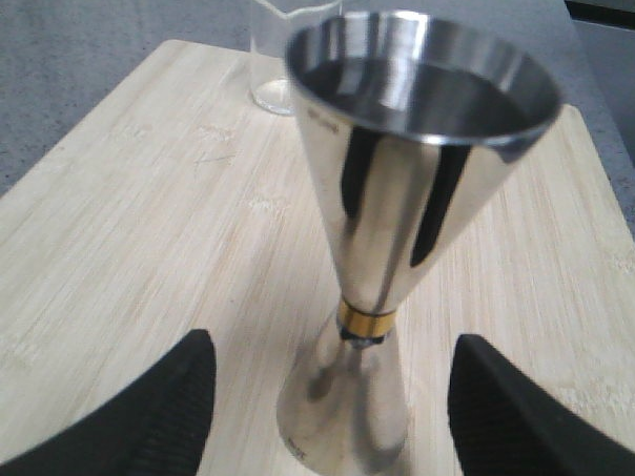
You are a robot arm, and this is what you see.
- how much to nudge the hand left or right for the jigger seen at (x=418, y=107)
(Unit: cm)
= right by 1.7
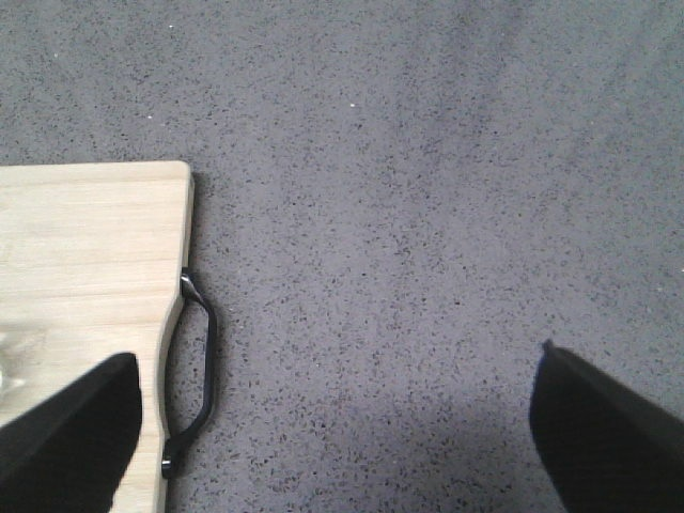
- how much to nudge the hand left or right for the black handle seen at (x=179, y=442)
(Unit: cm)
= left by 8.1
